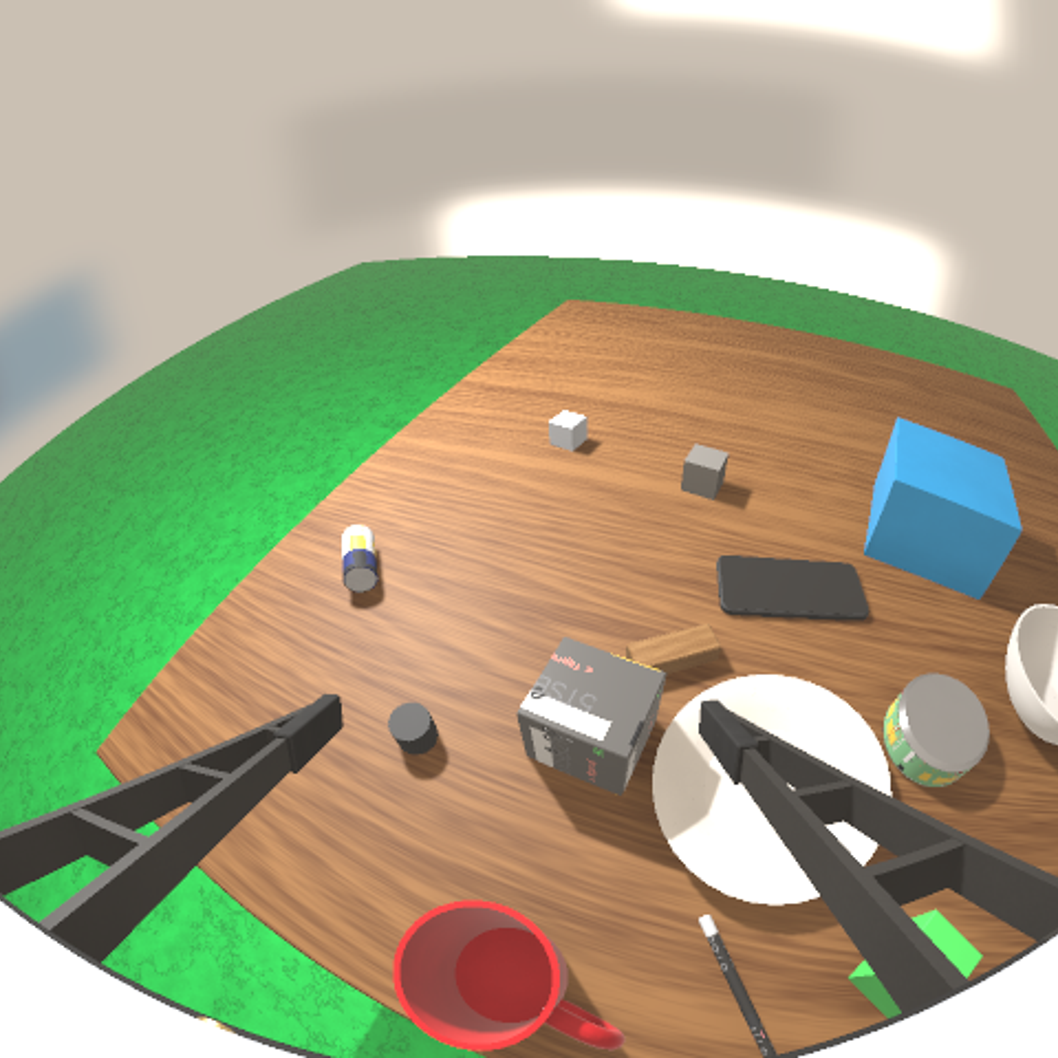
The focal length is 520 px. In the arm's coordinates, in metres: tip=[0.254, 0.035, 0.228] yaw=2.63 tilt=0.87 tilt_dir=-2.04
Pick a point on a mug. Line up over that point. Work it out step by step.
Mug: pixel (488, 979)
Going straight down, the gripper lands at: (553, 864)
Offset right in the image ≈ -0.038 m
Offset up in the image ≈ -0.077 m
Image right, in the arm's axes = (cos(yaw), sin(yaw)) = (cos(2.63), sin(2.63)) = (-0.872, 0.490)
Image up, in the arm's axes = (-sin(yaw), cos(yaw)) = (-0.490, -0.872)
Move = offset right · image right + offset up · image up = -0.038 · (-0.872, 0.490) + (-0.077) · (-0.490, -0.872) = (0.071, 0.049) m
Goal = tip + move = (0.254, 0.035) + (0.071, 0.049) = (0.325, 0.084) m
Length of the move = √(0.071² + 0.049²) = 0.086 m
Lined up already (within 0.02 m)? 0.086 ≥ 0.02, so no
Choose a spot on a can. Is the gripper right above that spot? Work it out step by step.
Can: pixel (935, 730)
Going straight down, the gripper lands at: (553, 864)
Offset right in the image ≈ 0.270 m
Offset up in the image ≈ 0.042 m
Image right, in the arm's axes = (cos(yaw), sin(yaw)) = (cos(2.63), sin(2.63)) = (-0.872, 0.490)
Image up, in the arm's axes = (-sin(yaw), cos(yaw)) = (-0.490, -0.872)
Move = offset right · image right + offset up · image up = 0.270 · (-0.872, 0.490) + 0.042 · (-0.490, -0.872) = (-0.256, 0.096) m
Goal = tip + move = (0.254, 0.035) + (-0.256, 0.096) = (-0.002, 0.131) m
Length of the move = √((-0.256)² + 0.096²) = 0.273 m
Lined up (within 0.02 m)? 0.273 ≥ 0.02, so no
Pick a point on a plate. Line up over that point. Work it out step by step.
Plate: pixel (724, 810)
Going straight down, the gripper lands at: (553, 864)
Offset right in the image ≈ 0.110 m
Offset up in the image ≈ 0.026 m
Image right, in the arm's axes = (cos(yaw), sin(yaw)) = (cos(2.63), sin(2.63)) = (-0.872, 0.490)
Image up, in the arm's axes = (-sin(yaw), cos(yaw)) = (-0.490, -0.872)
Move = offset right · image right + offset up · image up = 0.110 · (-0.872, 0.490) + 0.026 · (-0.490, -0.872) = (-0.109, 0.031) m
Goal = tip + move = (0.254, 0.035) + (-0.109, 0.031) = (0.145, 0.066) m
Length of the move = √((-0.109)² + 0.031²) = 0.113 m
Lined up already (within 0.02 m)? 0.113 ≥ 0.02, so no
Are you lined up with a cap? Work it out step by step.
Cap: pixel (413, 728)
Going straight down, the gripper lands at: (553, 864)
Offset right in the image ≈ -0.094 m
Offset up in the image ≈ 0.086 m
Image right, in the arm's axes = (cos(yaw), sin(yaw)) = (cos(2.63), sin(2.63)) = (-0.872, 0.490)
Image up, in the arm's axes = (-sin(yaw), cos(yaw)) = (-0.490, -0.872)
Move = offset right · image right + offset up · image up = -0.094 · (-0.872, 0.490) + 0.086 · (-0.490, -0.872) = (0.040, -0.121) m
Goal = tip + move = (0.254, 0.035) + (0.040, -0.121) = (0.294, -0.086) m
Length of the move = √(0.040² + (-0.121)²) = 0.127 m
Lined up (within 0.02 m)? 0.127 ≥ 0.02, so no
